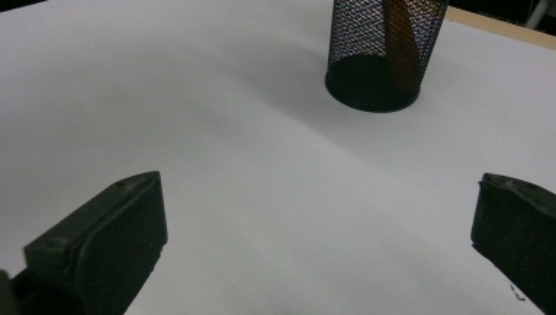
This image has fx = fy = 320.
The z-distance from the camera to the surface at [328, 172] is 0.212 m.
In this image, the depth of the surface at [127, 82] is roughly 0.292 m.
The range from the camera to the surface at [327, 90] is 0.276 m.
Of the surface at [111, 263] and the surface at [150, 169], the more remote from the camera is the surface at [150, 169].
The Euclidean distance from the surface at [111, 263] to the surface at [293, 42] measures 0.312 m.
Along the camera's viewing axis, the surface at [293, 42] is 0.336 m out.
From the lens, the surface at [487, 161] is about 0.214 m away.
